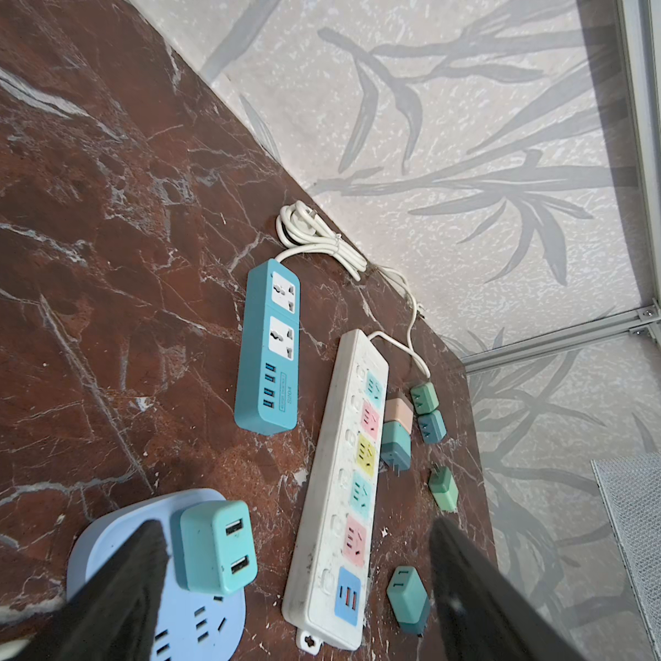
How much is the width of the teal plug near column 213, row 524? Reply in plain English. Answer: The teal plug near column 213, row 524 has a width of 1.6 inches.
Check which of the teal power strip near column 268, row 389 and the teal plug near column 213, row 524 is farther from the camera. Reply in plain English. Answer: For the teal power strip near column 268, row 389 versus the teal plug near column 213, row 524, the deeper object is the teal power strip.
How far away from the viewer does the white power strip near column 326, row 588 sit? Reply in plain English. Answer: The white power strip near column 326, row 588 sits 12.2 inches from the camera.
